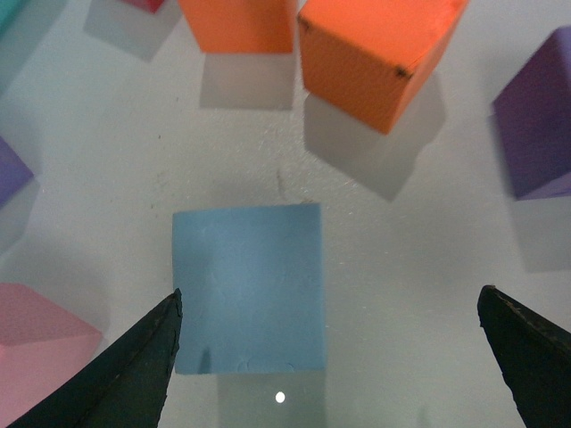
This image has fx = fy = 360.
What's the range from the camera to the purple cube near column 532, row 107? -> 0.169 meters from the camera.
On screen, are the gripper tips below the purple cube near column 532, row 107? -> Yes.
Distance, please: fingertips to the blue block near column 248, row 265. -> Around 0.038 meters to the blue block near column 248, row 265.
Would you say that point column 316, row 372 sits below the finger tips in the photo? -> Yes.
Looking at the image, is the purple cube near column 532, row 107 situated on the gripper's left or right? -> Right for the purple cube near column 532, row 107.
